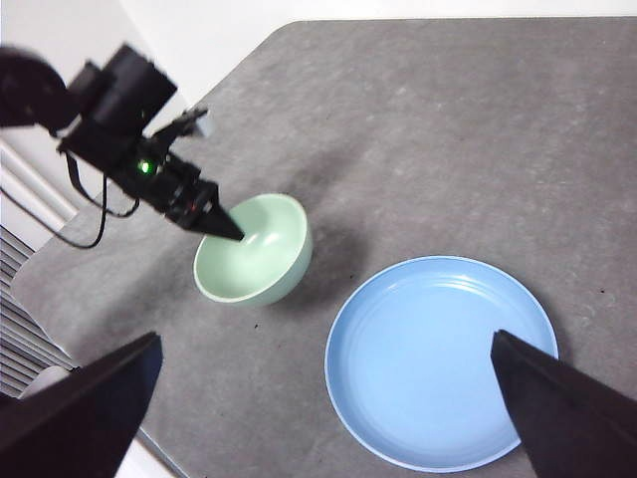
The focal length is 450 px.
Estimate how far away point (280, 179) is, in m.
0.657
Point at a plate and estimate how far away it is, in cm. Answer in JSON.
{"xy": [410, 375], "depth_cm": 40.6}
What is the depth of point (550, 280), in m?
0.423
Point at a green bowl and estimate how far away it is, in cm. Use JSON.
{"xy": [253, 271], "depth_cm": 52.0}
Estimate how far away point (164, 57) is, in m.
1.288
